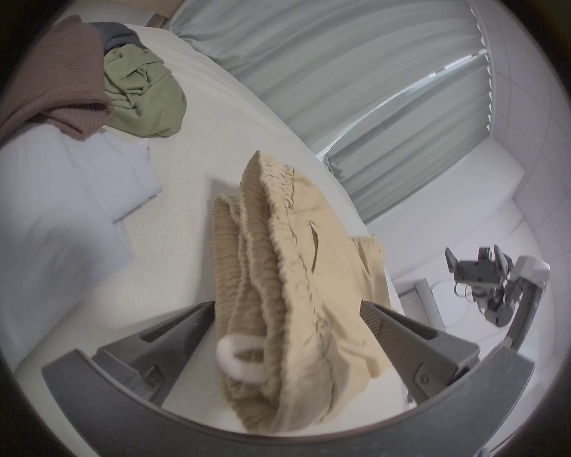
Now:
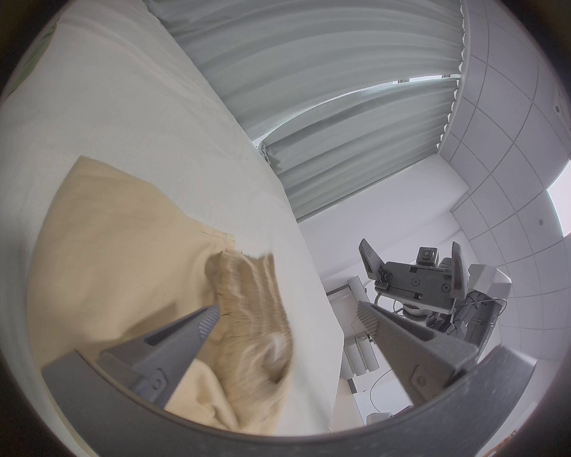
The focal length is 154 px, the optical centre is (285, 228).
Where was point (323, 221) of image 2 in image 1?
[388, 222]
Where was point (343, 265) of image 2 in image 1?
[412, 266]
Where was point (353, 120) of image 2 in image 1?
[405, 119]
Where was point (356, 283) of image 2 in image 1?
[423, 285]
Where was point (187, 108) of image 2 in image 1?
[287, 147]
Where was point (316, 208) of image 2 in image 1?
[380, 210]
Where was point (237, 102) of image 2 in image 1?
[299, 123]
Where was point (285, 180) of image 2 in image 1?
[348, 186]
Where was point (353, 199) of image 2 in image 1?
[416, 196]
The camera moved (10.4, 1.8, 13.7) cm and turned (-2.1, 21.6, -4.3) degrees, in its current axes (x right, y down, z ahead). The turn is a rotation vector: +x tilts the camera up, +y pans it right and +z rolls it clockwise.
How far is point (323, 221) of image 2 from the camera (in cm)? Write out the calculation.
Same point in image 1: (388, 222)
Lens distortion: too large to triangulate
Estimated depth ≈ 209.1 cm
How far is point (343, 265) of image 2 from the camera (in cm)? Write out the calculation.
Same point in image 1: (412, 266)
Lens distortion: too large to triangulate
Estimated depth ≈ 205.8 cm
